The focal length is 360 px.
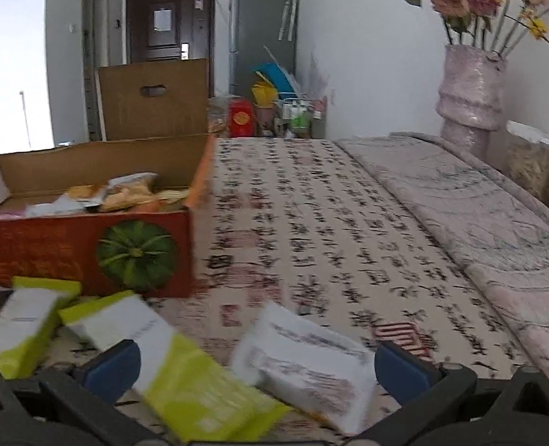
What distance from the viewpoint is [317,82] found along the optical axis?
2.203 metres

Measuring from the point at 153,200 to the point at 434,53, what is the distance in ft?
2.944

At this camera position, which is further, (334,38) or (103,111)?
(334,38)

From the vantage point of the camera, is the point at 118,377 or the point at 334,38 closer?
the point at 118,377

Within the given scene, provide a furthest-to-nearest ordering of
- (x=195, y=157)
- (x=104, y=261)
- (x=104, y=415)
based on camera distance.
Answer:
1. (x=195, y=157)
2. (x=104, y=261)
3. (x=104, y=415)

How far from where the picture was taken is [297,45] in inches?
108.90

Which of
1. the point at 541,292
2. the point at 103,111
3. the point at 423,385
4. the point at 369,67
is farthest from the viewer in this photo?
the point at 369,67

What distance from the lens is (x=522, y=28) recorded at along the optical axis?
0.464 m

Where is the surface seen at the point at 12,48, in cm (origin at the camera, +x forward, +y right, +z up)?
(200.4, -198.7, 143.4)

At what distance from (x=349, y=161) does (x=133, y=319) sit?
476 millimetres

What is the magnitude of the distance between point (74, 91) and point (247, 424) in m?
3.466

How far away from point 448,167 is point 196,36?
14.699 feet

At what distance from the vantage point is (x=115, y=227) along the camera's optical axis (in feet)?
0.713

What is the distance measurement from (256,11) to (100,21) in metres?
1.949

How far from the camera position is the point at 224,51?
4263 millimetres

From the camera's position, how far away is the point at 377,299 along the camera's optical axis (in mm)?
259

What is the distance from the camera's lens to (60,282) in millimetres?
228

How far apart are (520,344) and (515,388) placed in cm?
20.1

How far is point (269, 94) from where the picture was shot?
2.541 metres

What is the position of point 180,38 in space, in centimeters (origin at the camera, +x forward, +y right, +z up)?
(412.7, -118.0, 241.2)

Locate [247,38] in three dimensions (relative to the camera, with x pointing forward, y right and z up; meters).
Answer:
(2.753, -0.207, 1.563)

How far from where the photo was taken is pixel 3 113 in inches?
86.95

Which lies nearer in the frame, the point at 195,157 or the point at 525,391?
the point at 525,391
